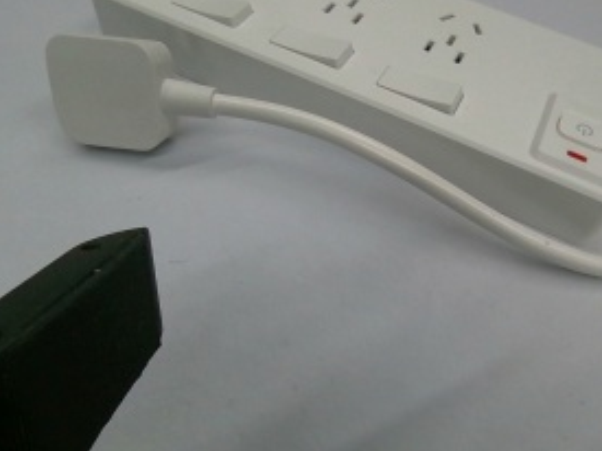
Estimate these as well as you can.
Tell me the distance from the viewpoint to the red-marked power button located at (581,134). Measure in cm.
Approximately 15.5 cm
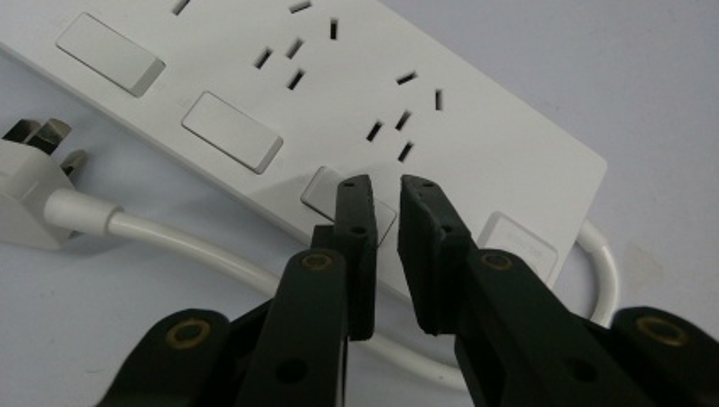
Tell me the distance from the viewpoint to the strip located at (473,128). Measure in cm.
Approximately 13.3 cm
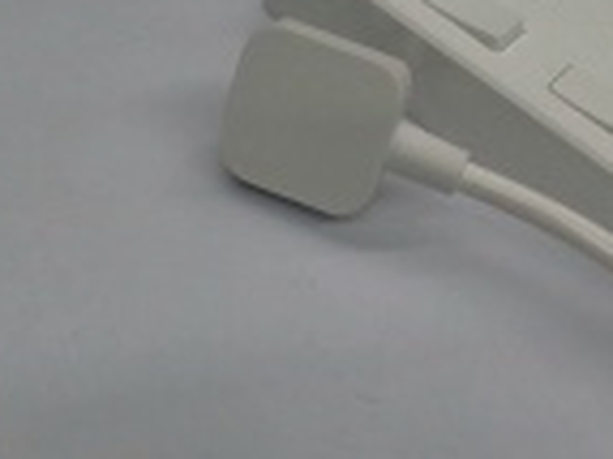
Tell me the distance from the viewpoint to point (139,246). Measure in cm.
Approximately 20.6 cm
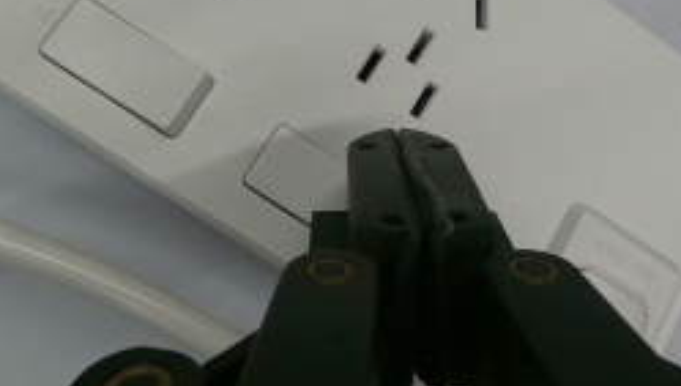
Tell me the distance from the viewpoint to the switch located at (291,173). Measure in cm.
Approximately 11.3 cm
